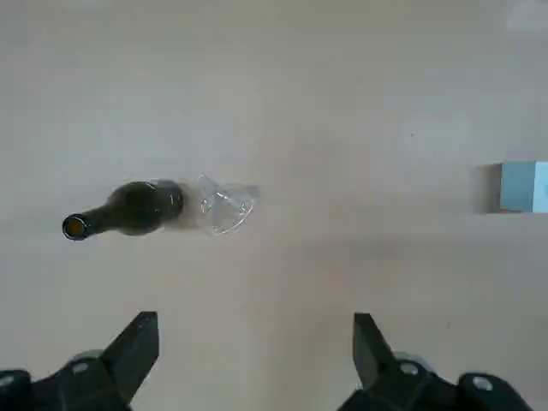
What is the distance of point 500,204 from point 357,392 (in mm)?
720

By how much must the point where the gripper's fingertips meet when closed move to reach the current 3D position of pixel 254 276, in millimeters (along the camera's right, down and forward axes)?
(-33, 81, 508)

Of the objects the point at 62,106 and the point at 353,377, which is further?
the point at 353,377

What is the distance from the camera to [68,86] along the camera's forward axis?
613 millimetres

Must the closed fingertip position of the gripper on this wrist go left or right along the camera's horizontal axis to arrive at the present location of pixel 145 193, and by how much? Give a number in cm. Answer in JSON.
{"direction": "left", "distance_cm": 18.7}

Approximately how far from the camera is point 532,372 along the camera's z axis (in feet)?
2.307

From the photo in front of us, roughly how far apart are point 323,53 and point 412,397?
63.6 cm

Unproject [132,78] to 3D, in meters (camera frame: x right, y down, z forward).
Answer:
(-0.267, -0.246, 0.615)

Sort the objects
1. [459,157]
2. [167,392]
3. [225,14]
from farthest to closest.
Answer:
[167,392] → [459,157] → [225,14]

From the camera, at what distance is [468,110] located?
636 millimetres

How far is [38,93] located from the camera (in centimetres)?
61.4

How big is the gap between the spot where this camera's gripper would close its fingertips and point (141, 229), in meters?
0.382

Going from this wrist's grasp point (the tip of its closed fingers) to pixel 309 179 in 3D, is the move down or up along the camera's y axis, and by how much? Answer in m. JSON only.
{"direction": "up", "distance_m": 0.110}

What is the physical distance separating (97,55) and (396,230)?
0.659m

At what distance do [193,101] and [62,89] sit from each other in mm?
246

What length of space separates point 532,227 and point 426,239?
0.714 ft

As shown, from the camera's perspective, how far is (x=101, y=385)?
86 mm

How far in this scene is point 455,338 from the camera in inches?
27.15

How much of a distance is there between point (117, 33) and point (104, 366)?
26.34 inches

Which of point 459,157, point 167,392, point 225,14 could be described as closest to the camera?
point 225,14

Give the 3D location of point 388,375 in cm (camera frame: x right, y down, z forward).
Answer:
(3.2, 4.7, 9.4)

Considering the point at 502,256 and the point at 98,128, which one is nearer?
the point at 98,128

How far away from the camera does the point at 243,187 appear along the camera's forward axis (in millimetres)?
640

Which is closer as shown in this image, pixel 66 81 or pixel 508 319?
pixel 66 81

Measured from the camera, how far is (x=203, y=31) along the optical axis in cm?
60.8

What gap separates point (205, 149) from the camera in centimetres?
63.3

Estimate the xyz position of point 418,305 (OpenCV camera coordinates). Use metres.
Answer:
(0.293, 0.195, 0.679)
